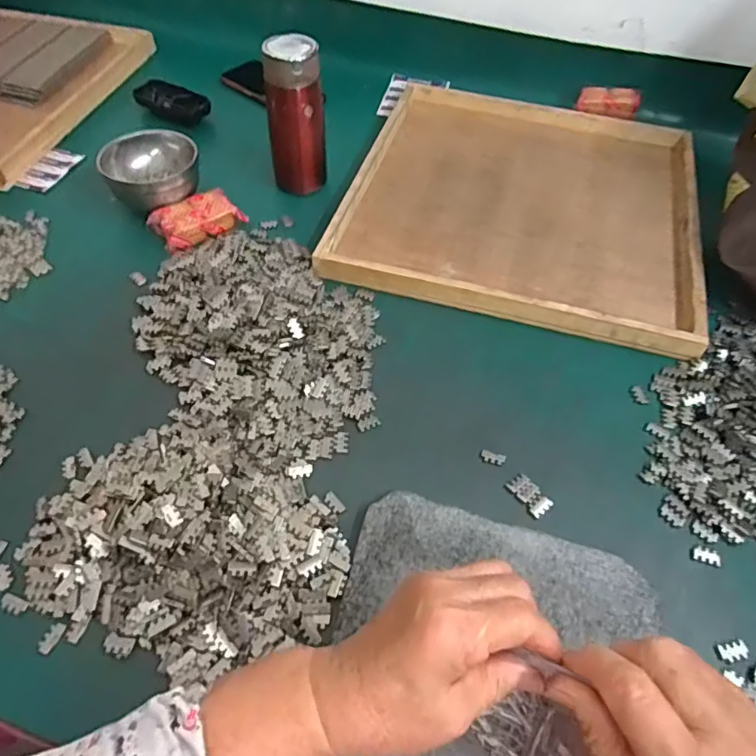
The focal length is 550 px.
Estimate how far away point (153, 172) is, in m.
0.62
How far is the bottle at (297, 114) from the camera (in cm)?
65.8
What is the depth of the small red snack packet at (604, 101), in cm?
77.2
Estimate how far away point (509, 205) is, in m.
0.65
